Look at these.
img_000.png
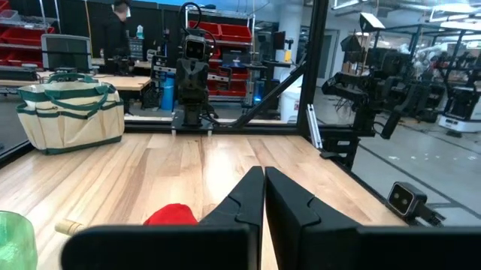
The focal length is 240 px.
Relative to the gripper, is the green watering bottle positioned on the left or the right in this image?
left
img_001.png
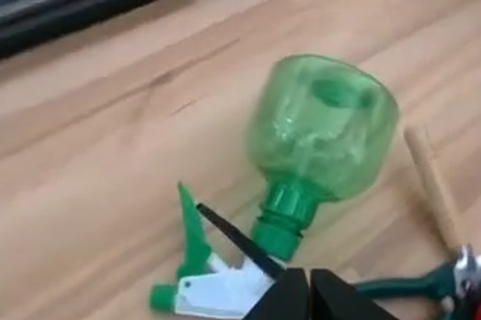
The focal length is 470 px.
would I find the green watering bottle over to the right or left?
right
